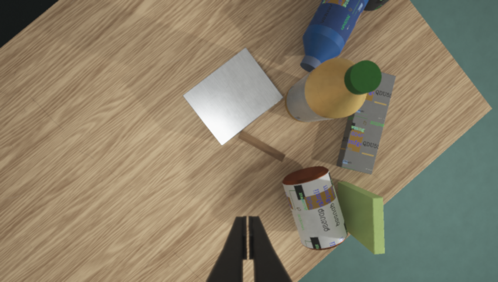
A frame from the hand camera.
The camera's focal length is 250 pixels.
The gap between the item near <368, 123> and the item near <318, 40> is 0.053 m.
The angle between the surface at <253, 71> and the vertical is 90°.
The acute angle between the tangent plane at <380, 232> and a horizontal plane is 0°.
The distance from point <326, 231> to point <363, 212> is 0.058 m.
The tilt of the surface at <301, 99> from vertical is 0°.
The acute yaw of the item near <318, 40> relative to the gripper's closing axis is 61°.
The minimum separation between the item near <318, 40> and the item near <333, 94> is 0.008 m.
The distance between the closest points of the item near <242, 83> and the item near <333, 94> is 0.010 m.
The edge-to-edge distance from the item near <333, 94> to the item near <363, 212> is 0.115 m.
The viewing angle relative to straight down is 4°.
